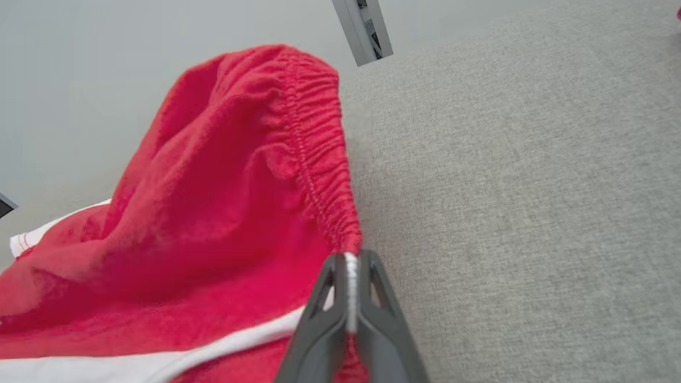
> depth from camera for the spot at x=69, y=309
0.165 m.
> Is the spot at x=565, y=356 farther from the camera than the spot at x=521, y=210?
No.
> Which sits in front relative to the camera, the spot at x=307, y=119 or the spot at x=20, y=326?
The spot at x=307, y=119.
> Which one's further back, the spot at x=56, y=154 or the spot at x=419, y=0?
The spot at x=56, y=154.
